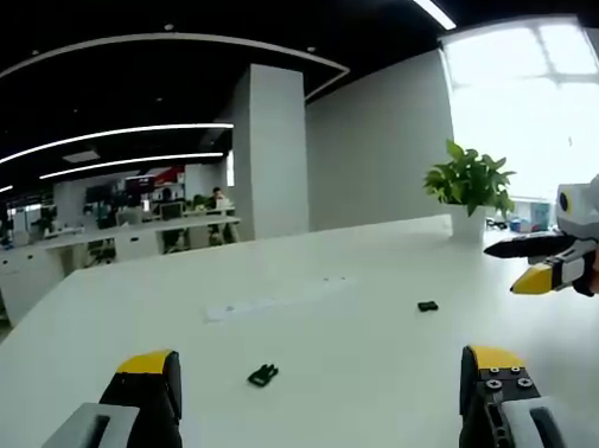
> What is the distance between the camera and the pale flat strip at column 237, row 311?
approx. 13.5 inches
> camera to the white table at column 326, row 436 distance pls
approx. 5.0 inches
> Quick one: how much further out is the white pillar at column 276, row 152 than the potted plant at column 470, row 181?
approx. 71.5 inches
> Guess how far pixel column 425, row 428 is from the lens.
approx. 4.6 inches
